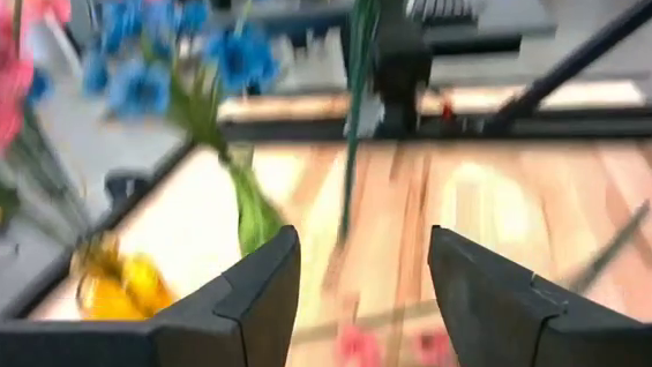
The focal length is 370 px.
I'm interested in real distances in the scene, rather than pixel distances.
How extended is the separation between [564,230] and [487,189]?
0.10m

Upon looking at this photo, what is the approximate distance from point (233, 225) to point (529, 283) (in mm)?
447

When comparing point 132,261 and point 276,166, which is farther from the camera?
point 276,166

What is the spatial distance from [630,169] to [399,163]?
278mm

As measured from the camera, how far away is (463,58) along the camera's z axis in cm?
80.0

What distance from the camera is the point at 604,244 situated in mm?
361

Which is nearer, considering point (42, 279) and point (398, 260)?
point (398, 260)

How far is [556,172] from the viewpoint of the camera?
457 mm

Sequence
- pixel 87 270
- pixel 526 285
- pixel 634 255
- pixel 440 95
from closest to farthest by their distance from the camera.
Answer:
pixel 526 285 → pixel 87 270 → pixel 634 255 → pixel 440 95

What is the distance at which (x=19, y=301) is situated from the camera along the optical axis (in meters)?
0.42

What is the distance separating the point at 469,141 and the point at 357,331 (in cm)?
34.5

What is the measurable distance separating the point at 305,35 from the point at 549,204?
2.155ft

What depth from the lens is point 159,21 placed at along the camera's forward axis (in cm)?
29.3

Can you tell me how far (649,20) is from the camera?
1.309 feet

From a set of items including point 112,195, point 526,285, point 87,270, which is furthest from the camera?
point 112,195

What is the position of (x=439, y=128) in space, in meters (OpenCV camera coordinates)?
(0.170, -0.082, 0.556)

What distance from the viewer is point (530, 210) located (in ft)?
1.36

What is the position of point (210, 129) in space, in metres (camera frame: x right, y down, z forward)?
(-0.102, -0.048, 0.332)

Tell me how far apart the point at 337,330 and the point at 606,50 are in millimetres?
437

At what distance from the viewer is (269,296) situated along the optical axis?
7.3cm

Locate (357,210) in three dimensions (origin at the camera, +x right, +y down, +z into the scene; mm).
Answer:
(39, 34, 467)

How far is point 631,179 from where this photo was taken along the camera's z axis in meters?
0.42
